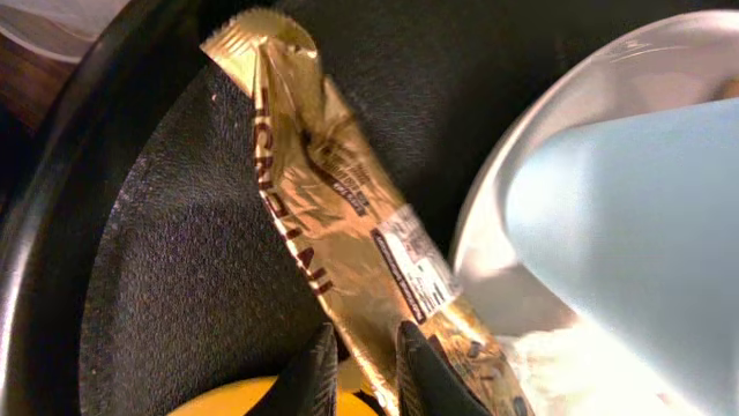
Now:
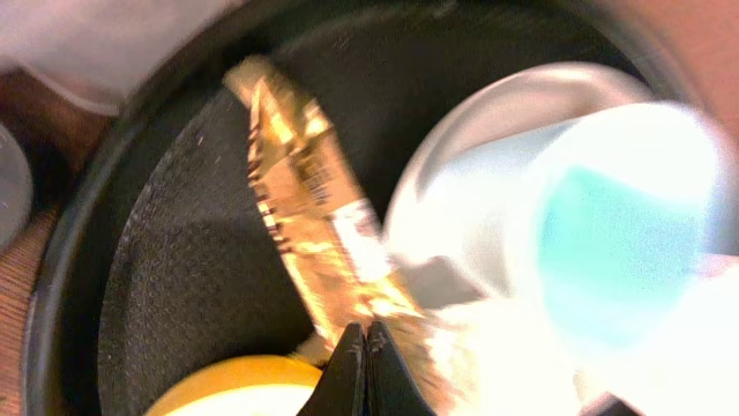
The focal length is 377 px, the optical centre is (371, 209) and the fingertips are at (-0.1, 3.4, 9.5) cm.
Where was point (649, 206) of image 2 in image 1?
out of view
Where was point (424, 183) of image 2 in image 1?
[506, 180]
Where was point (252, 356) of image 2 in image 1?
[268, 378]
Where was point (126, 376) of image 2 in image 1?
[115, 395]
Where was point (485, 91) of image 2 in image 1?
[604, 50]
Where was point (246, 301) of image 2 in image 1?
[266, 310]
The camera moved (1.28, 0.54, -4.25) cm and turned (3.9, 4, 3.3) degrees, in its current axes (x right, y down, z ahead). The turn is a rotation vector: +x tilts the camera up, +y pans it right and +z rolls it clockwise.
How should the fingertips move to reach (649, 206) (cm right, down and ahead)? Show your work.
Match in image 1: out of view, so can't triangulate
Depth by eye ≈ 12.2 cm
Right of the camera = (x − centre x) × depth ÷ focal length = (649 − 371) × 12.2 ÷ 377 = 9.0 cm
Down from the camera = (y − centre y) × depth ÷ focal length = (206 − 209) × 12.2 ÷ 377 = -0.1 cm
From the fingertips = (right, down, depth) − fingertips = (9.0, -0.1, 12.2) − (-0.1, 3.4, 9.5) = (9.1, -3.5, 2.7) cm
Between the fingers? no
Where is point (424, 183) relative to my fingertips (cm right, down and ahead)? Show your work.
Match in image 1: (506, 180)
Lens distortion: small
Corrected for the turn = (506, 180) rotated by (-3.9, -4, -3.3) degrees = (475, 199)
Disparity in x = 475 − 424 = 51 px
Pixels from centre = 475 − 371 = 104 px
Depth = (focal length × move right − pixels from centre × move ahead) ÷ disparity = (377 × 1.28 − 104 × (-4.25)) ÷ 51 = (482.56 − (-442)) ÷ 51 = 924.56 ÷ 51 = 18.1 cm
Right of the camera = (x − centre x) × depth ÷ focal length = (424 − 371) × 18.1 ÷ 377 = 2.5 cm
Down from the camera = (y − centre y) × depth ÷ focal length = (183 − 209) × 18.1 ÷ 377 = -1.2 cm
From the fingertips = (right, down, depth) − fingertips = (2.5, -1.2, 18.1) − (-0.1, 3.4, 9.5) = (2.6, -4.6, 8.6) cm
Between the fingers? no
